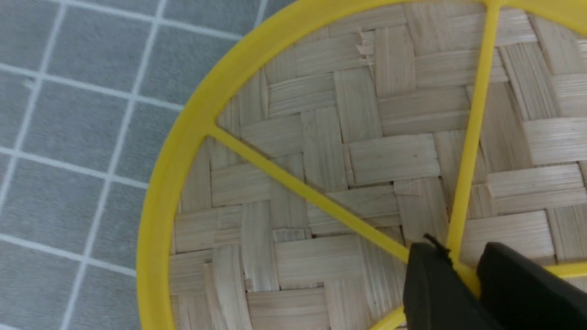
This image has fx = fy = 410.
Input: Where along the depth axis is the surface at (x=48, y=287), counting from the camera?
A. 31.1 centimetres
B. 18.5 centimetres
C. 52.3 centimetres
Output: B
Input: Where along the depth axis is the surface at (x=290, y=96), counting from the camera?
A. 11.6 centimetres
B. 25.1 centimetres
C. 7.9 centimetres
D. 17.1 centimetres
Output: D
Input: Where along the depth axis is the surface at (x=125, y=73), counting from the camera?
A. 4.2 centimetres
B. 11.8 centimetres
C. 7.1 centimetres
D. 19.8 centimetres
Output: D
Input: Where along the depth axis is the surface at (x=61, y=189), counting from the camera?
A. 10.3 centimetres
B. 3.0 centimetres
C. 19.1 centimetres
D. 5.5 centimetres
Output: C
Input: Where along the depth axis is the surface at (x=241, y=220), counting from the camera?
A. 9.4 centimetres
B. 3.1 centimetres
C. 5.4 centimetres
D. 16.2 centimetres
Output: D
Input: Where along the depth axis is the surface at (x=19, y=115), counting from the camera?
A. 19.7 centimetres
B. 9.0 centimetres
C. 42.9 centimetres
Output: A
